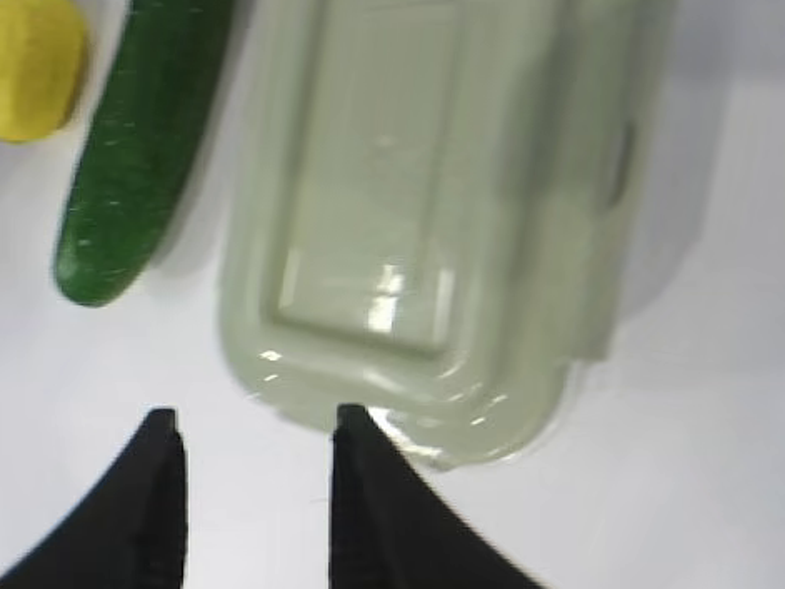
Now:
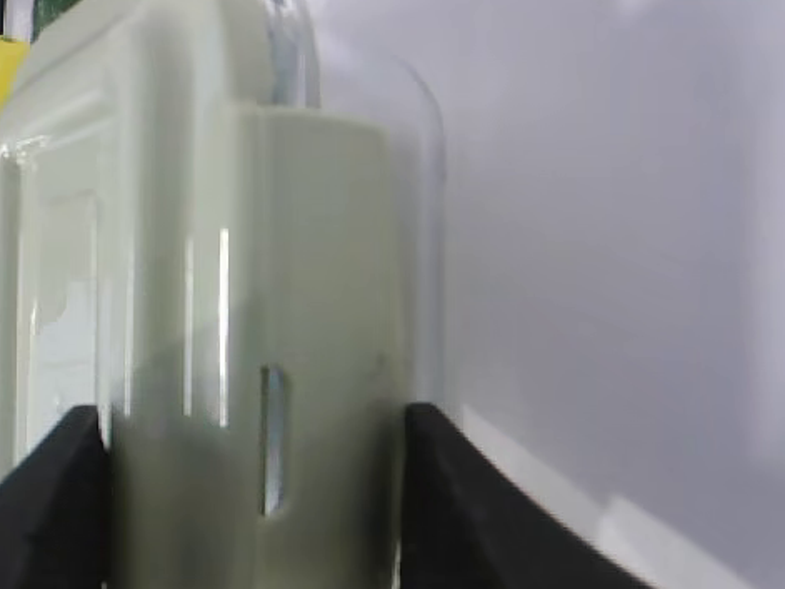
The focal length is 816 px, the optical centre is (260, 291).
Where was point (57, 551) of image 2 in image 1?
on the gripper
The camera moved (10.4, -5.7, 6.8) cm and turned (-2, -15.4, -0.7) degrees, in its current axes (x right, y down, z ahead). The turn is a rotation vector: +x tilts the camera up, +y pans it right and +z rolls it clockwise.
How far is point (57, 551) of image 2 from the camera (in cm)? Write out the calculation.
Match in image 1: it moves with the camera, so can't triangulate
Depth: about 8.9 cm
